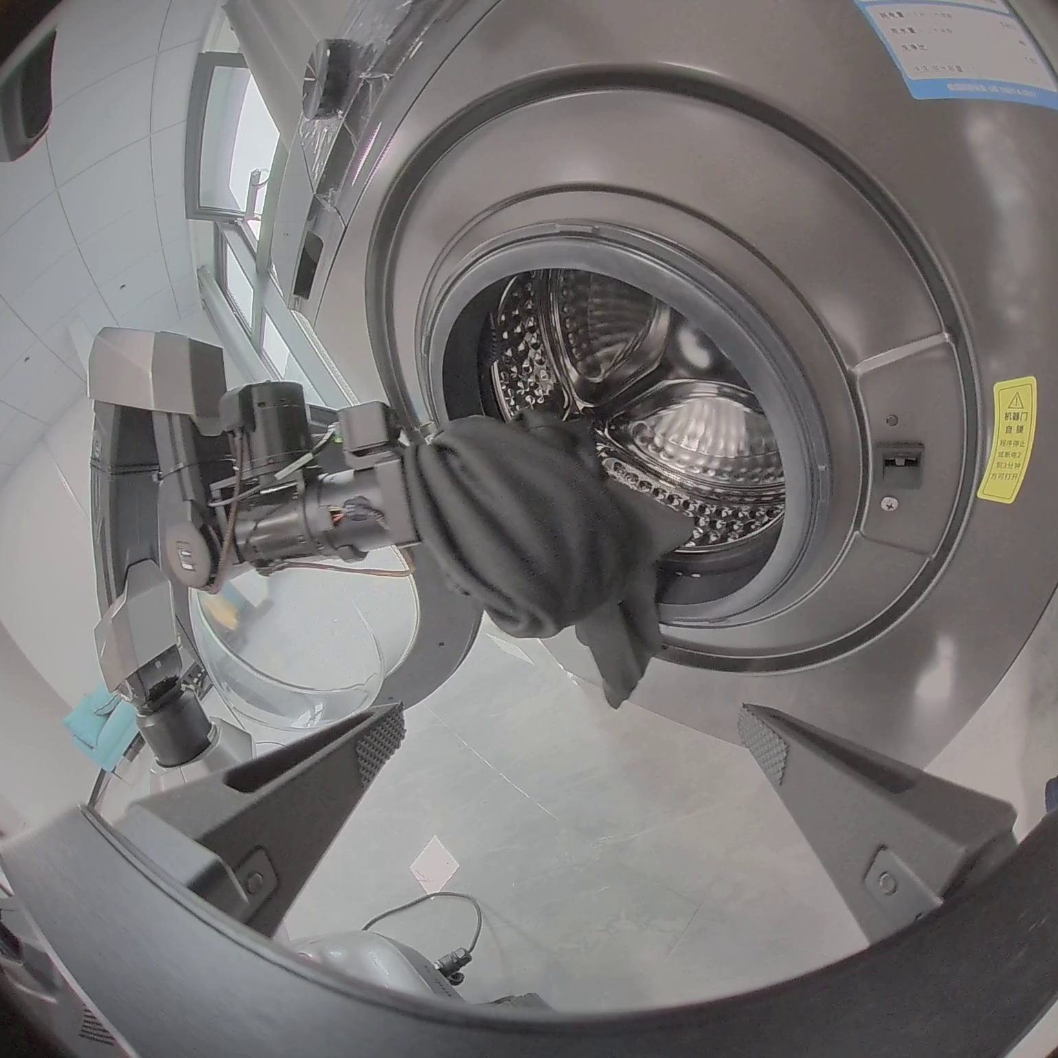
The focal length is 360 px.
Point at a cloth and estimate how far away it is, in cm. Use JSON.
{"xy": [522, 519], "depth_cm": 15.7}
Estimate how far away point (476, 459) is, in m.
0.17
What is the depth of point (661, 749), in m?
0.49
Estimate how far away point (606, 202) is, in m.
0.12
